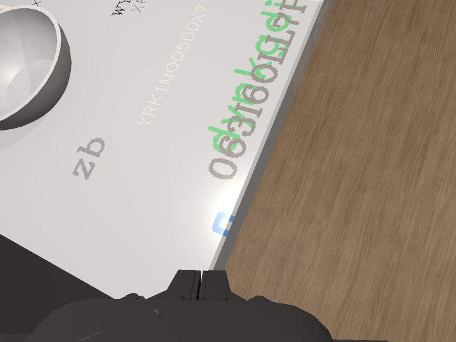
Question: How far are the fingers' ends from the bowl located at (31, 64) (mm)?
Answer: roughly 237 mm

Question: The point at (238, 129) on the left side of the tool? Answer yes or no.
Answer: no

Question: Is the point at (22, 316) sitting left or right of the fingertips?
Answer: left

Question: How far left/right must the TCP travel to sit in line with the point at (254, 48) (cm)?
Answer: right: 3.0 cm

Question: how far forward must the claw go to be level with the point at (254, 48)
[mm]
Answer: roughly 102 mm

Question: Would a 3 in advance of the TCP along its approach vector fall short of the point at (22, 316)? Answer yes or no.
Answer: no

